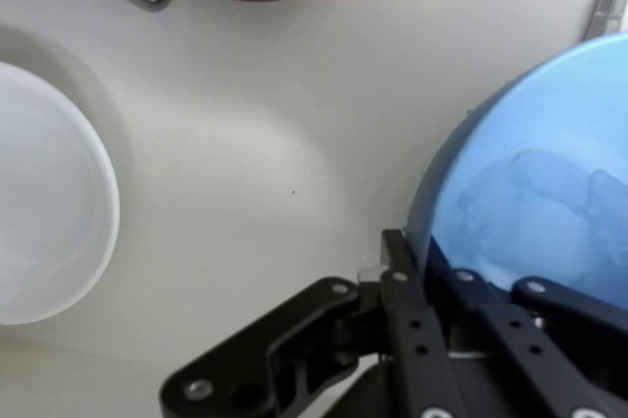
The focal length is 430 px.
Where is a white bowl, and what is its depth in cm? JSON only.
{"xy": [31, 191], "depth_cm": 23.8}
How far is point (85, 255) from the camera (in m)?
0.235
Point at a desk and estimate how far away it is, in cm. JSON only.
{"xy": [253, 174], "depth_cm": 24.0}
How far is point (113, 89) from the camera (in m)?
0.236
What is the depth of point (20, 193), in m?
0.238
